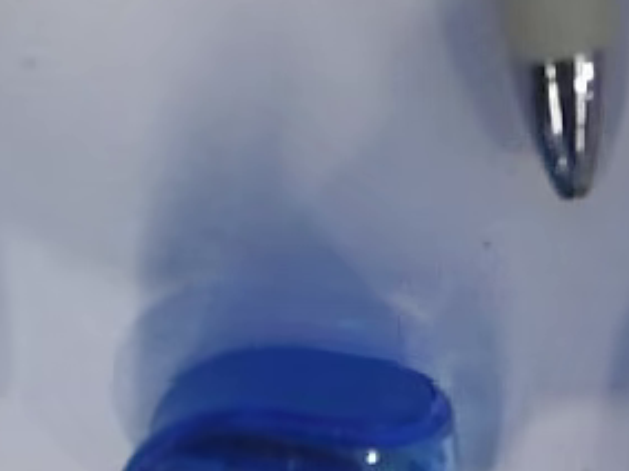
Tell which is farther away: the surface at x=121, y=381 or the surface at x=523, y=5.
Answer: Seen from the camera, of the surface at x=121, y=381 and the surface at x=523, y=5 the further one is the surface at x=121, y=381.
